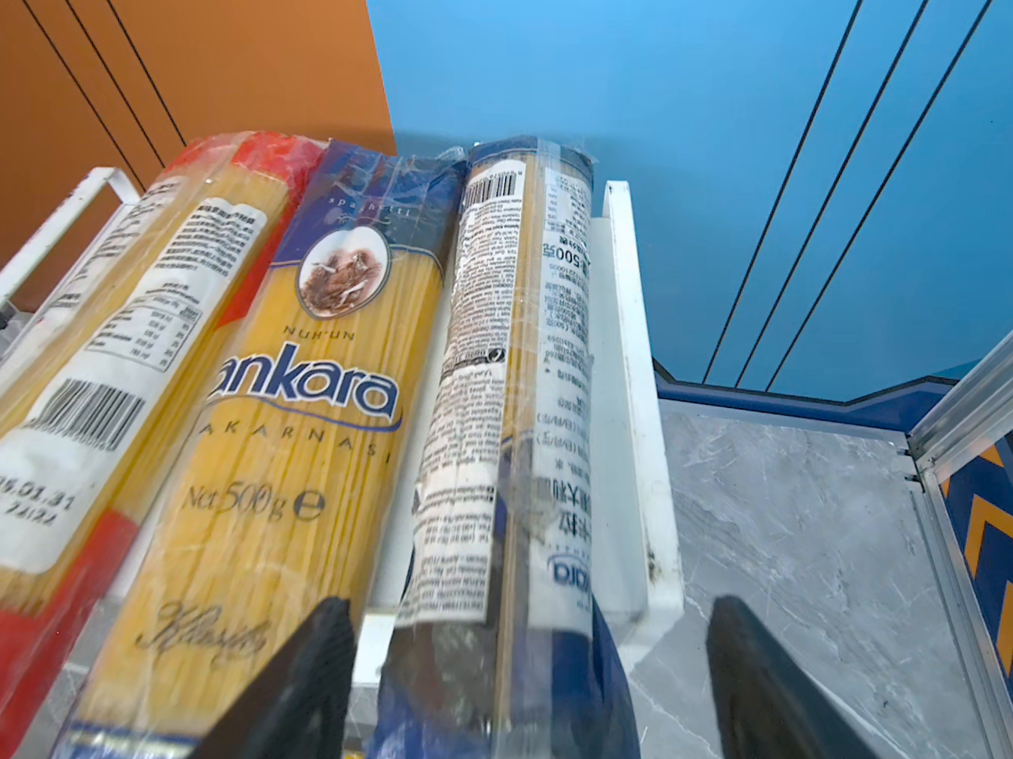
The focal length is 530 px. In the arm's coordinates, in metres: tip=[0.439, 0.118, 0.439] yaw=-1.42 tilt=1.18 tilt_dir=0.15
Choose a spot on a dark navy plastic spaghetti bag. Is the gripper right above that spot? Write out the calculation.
Dark navy plastic spaghetti bag: at (520, 373)
Spot straight below the gripper: (531, 682)
Offset right in the image: about -0.004 m
Offset up in the image: about 0.091 m
Image right, in the arm's axes = (cos(yaw), sin(yaw)) = (cos(-1.42), sin(-1.42)) = (0.150, -0.989)
Image up, in the arm's axes = (-sin(yaw), cos(yaw)) = (0.989, 0.150)
Move = offset right * image right + offset up * image up = -0.004 * (0.150, -0.989) + 0.091 * (0.989, 0.150) = (0.089, 0.018) m
Target = tip + move = (0.439, 0.118) + (0.089, 0.018) = (0.528, 0.136) m
Length of the move = sqrt(0.089^2 + 0.018^2) = 0.091 m
Lined up (within 0.02 m)? 0.091 >= 0.02, so no
